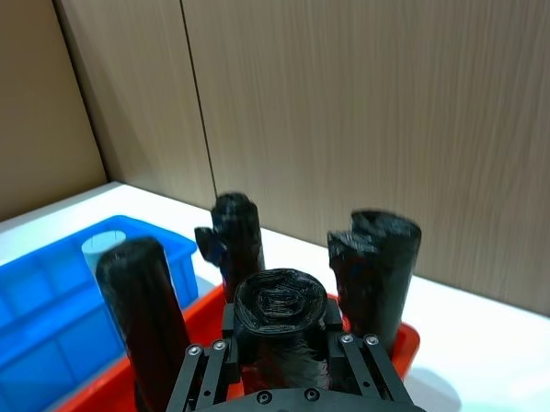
The point at column 349, row 342 — depth? I need it in centimeters. Answer in a sentence.
The point at column 349, row 342 lies at roughly 13.6 cm from the camera.
The point at column 499, row 179 closer than 60 cm to the lens?
yes
Work out how far the point at column 259, row 73 is from the camera's viewpoint. I need it in centimeters. Answer in a sentence.
The range from the camera to the point at column 259, row 73 is 47.8 cm.
